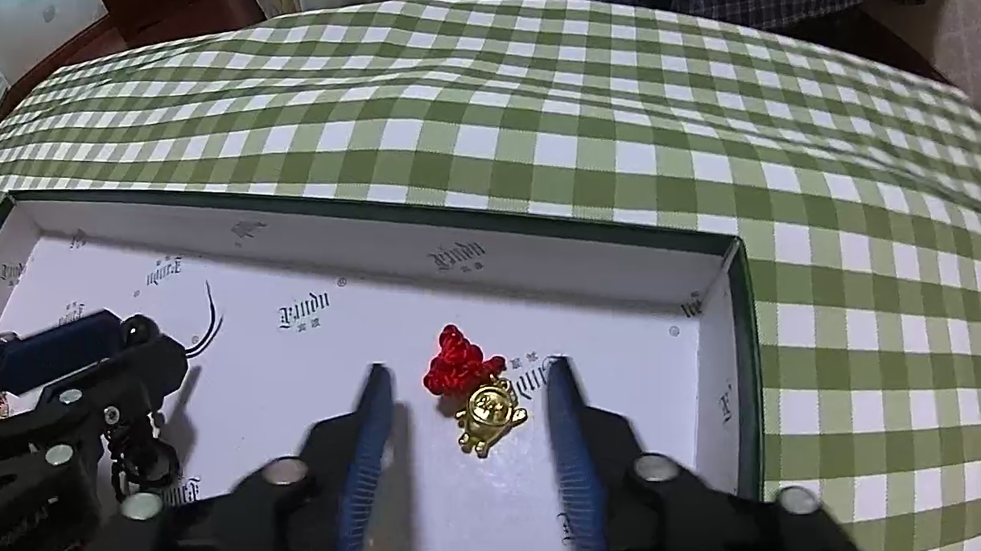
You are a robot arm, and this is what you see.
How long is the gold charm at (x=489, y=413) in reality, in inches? 0.8 inches.
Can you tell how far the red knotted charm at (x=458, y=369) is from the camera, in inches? 5.0 inches.
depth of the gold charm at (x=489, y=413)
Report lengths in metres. 0.128 metres.
